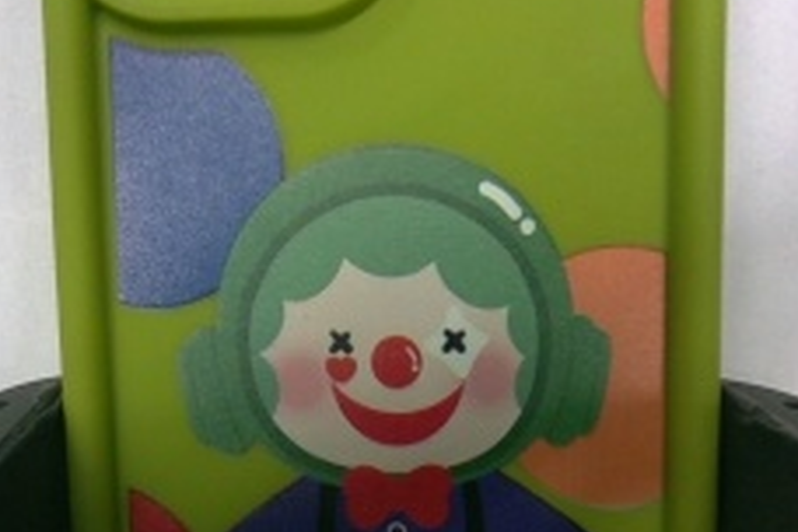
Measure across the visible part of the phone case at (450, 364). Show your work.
Actual size ≈ 6.9 cm
Edge pixels: (64, 364), (715, 364)
Apparent size = 715 − 64 = 651 px
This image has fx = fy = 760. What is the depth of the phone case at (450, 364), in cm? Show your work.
Distance from the camera = focal length × actual size ÷ apparent size = 760 × 6.9 ÷ 651 = 8.1 cm
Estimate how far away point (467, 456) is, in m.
0.081
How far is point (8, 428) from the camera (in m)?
0.075
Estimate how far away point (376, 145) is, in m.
0.078
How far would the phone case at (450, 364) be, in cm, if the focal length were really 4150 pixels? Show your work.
Distance from the camera = focal length × actual size ÷ apparent size = 4150 × 6.9 ÷ 651 = 44.0 cm
